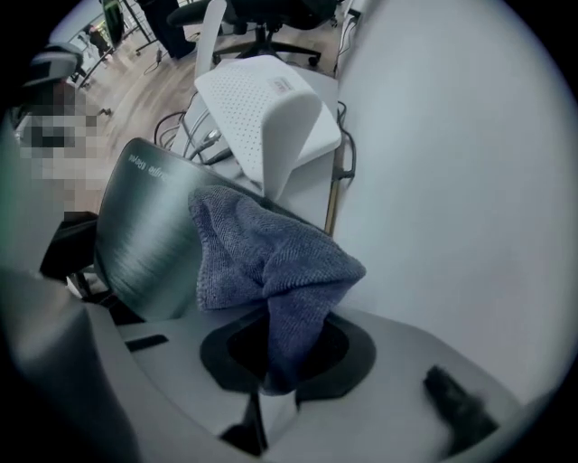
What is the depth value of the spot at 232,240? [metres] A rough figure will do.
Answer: 0.10m
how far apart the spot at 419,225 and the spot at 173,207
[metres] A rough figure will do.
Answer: 0.19m
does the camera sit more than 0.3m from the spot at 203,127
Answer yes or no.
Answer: no
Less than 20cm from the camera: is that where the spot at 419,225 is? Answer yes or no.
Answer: yes
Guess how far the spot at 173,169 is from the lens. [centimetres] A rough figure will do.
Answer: 9cm
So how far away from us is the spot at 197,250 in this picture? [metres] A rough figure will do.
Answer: 0.10m
